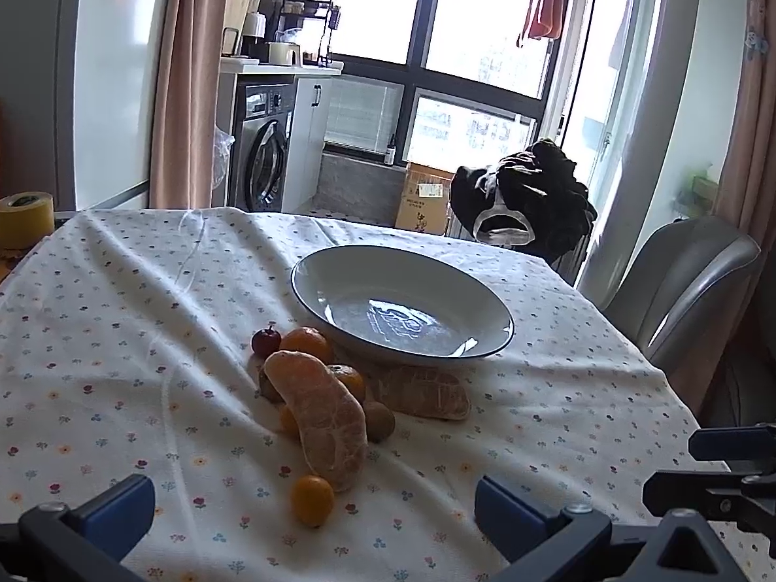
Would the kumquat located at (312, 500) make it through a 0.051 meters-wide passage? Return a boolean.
true
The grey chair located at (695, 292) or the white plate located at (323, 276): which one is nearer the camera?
the white plate
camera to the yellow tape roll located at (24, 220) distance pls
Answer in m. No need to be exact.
about 0.48 meters
